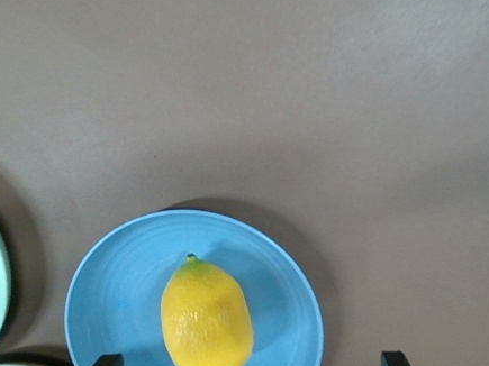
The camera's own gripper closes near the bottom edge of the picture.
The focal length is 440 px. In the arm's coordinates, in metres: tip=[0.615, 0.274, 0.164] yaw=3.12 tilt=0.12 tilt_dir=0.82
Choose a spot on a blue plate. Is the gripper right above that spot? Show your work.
Blue plate: at (282, 347)
Spot straight below the gripper: (284, 233)
Offset right in the image ≈ -0.001 m
Offset up in the image ≈ -0.090 m
Image right, in the arm's axes = (cos(yaw), sin(yaw)) = (cos(3.12), sin(3.12)) = (-1.000, 0.022)
Image up, in the arm's axes = (-sin(yaw), cos(yaw)) = (-0.022, -1.000)
Move = offset right * image right + offset up * image up = -0.001 * (-1.000, 0.022) + (-0.090) * (-0.022, -1.000) = (0.003, 0.090) m
New position = tip + move = (0.615, 0.274) + (0.003, 0.090) = (0.618, 0.364) m
Distance to move = sqrt(0.003^2 + 0.090^2) = 0.090 m
Lined up (within 0.02 m)? 0.090 >= 0.02, so no
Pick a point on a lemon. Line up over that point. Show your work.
Lemon: at (208, 319)
Spot straight below the gripper: (284, 233)
Offset right in the image ≈ -0.045 m
Offset up in the image ≈ -0.040 m
Image right, in the arm's axes = (cos(yaw), sin(yaw)) = (cos(3.12), sin(3.12)) = (-1.000, 0.022)
Image up, in the arm's axes = (-sin(yaw), cos(yaw)) = (-0.022, -1.000)
Move = offset right * image right + offset up * image up = -0.045 * (-1.000, 0.022) + (-0.040) * (-0.022, -1.000) = (0.046, 0.039) m
New position = tip + move = (0.615, 0.274) + (0.046, 0.039) = (0.661, 0.313) m
Distance to move = sqrt(0.046^2 + 0.039^2) = 0.060 m
Lined up to begin with (within 0.02 m)? 0.060 >= 0.02, so no
